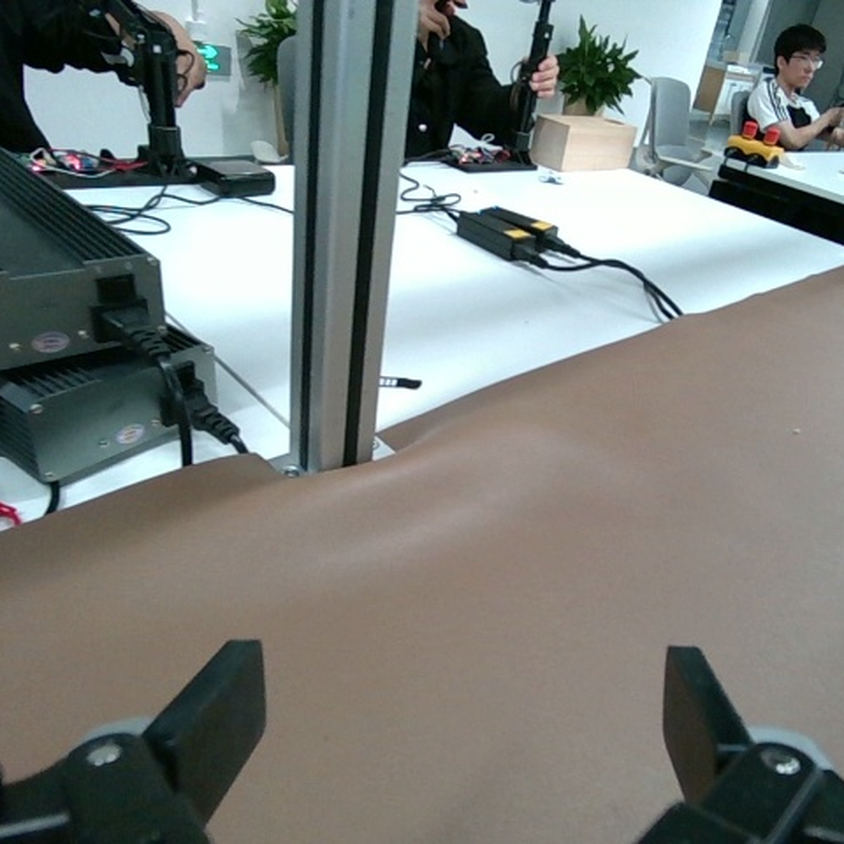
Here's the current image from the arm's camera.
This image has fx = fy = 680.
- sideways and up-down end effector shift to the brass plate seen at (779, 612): brass plate not found
- fingertip-to-grey power box seen at (46, 264) lateral offset: left by 24.4 centimeters
